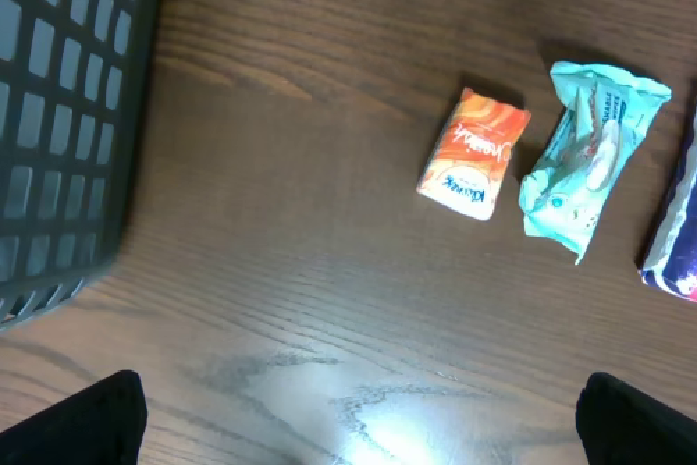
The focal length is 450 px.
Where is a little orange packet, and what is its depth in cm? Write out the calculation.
Pixel: (465, 169)
Edge pixels: (451, 208), (494, 100)
Size in the image = √((494 − 451)² + (208 − 100)²) = 116 px
True size ≈ 7.2 cm
Distance = focal length × true size / size in the image = 450 × 7.2 / 116 = 27.9 cm
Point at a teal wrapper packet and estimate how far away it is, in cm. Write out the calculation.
Pixel: (614, 99)
Edge pixels: (527, 233), (618, 69)
Size in the image = √((618 − 527)² + (233 − 69)²) = 188 px
True size ≈ 11.6 cm
Distance = focal length × true size / size in the image = 450 × 11.6 / 188 = 27.8 cm
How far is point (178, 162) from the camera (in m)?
0.340
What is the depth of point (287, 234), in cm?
33.3
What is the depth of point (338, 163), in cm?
32.8
